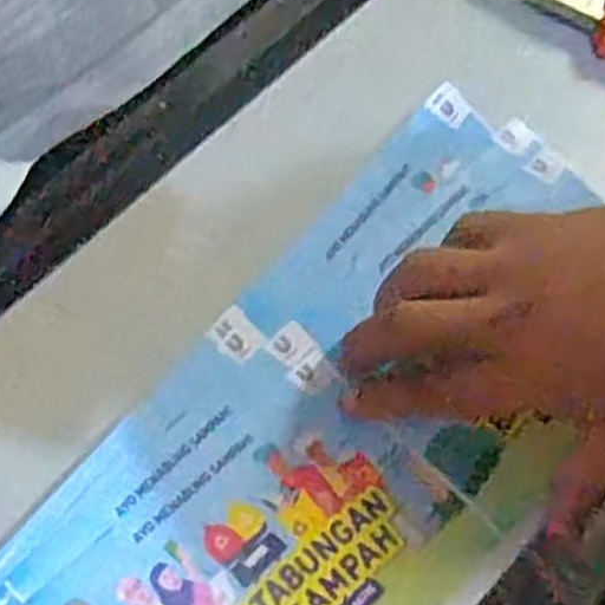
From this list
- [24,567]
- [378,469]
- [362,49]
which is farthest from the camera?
[362,49]

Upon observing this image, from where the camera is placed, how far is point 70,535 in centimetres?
35.1

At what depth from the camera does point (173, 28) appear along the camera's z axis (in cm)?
56.5

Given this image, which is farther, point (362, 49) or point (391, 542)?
point (362, 49)

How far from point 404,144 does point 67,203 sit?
0.298 m

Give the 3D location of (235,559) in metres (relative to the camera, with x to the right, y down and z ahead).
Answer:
(-0.026, 0.099, 0.359)

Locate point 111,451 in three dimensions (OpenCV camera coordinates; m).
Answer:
(-0.075, 0.059, 0.365)

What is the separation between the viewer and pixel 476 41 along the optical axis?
533 mm

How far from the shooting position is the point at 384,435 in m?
0.385

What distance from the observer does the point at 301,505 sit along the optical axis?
372 millimetres

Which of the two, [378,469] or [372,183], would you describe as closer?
[378,469]

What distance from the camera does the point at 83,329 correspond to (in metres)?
0.424

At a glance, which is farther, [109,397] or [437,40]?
[437,40]

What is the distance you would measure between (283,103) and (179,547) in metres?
0.251

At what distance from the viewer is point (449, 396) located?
380 millimetres

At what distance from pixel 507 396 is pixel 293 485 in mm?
91

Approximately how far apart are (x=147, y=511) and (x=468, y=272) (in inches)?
6.09

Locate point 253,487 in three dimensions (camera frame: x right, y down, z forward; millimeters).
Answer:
(-19, 73, 371)

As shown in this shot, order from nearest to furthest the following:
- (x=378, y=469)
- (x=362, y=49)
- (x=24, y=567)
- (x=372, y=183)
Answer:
(x=24, y=567)
(x=378, y=469)
(x=372, y=183)
(x=362, y=49)

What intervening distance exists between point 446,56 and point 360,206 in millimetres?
152

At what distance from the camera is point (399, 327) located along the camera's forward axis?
37.7 centimetres

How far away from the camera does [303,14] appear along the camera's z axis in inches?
28.44

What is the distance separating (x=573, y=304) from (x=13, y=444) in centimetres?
23.9
